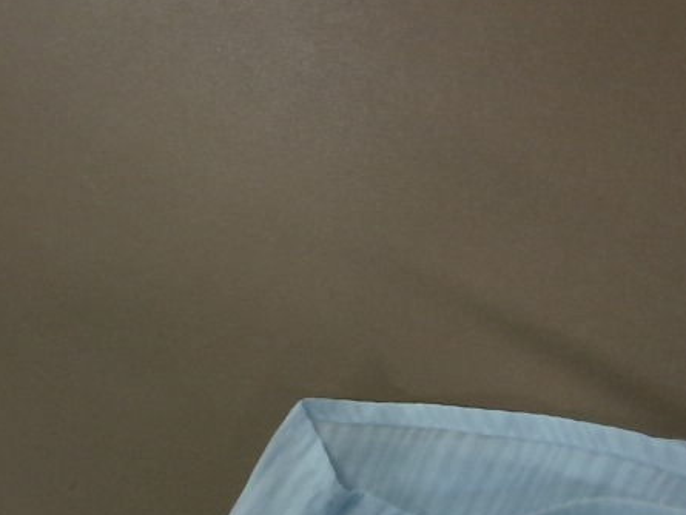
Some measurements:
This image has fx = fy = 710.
what depth is pixel (605, 11) at
=> 22.4cm
I need to know if pixel (22, 407) is closer than 40cm to the camera.
=> yes
Distance of pixel (534, 443) from the lens?
=> 21.3cm
